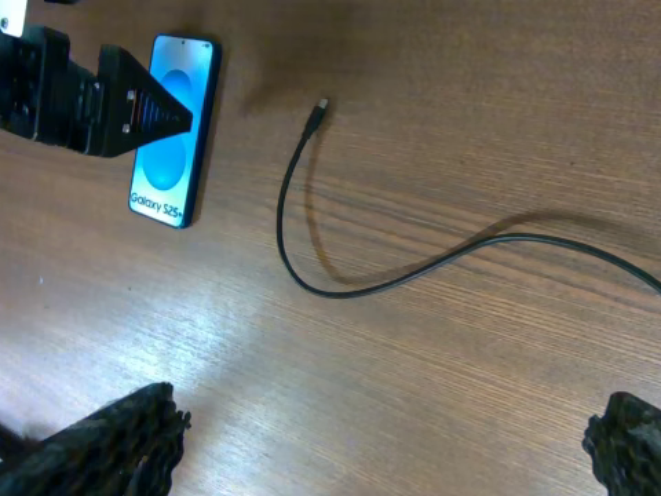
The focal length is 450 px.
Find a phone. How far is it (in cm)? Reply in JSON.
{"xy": [186, 57], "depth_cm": 37.3}
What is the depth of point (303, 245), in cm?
34.1
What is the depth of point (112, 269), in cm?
43.1
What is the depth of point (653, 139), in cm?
24.8
